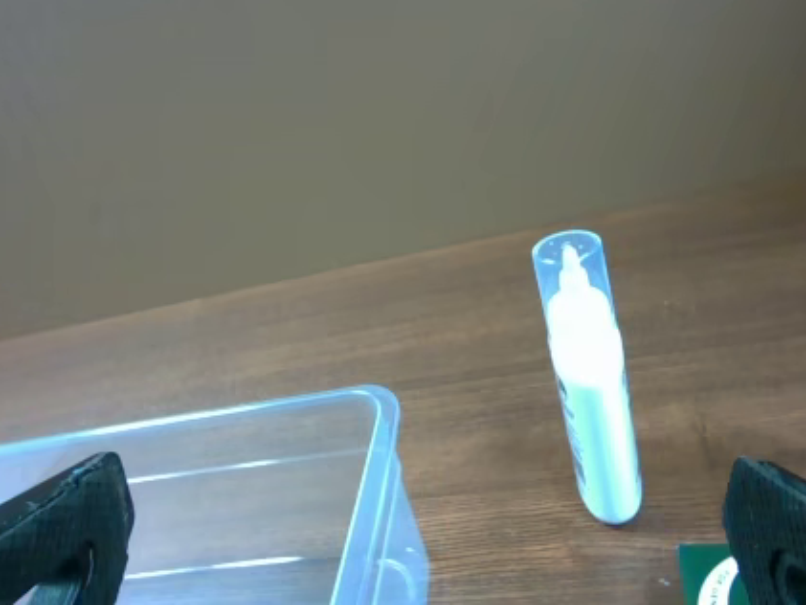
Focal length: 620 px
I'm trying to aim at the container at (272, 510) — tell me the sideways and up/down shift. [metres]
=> left 0.090, down 0.181
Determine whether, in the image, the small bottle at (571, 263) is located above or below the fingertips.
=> above
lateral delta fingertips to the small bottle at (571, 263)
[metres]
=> right 0.052
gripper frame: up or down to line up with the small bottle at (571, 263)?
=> down
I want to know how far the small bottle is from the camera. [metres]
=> 0.260
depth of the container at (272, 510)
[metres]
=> 0.321
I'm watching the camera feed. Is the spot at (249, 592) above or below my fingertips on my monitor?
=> below
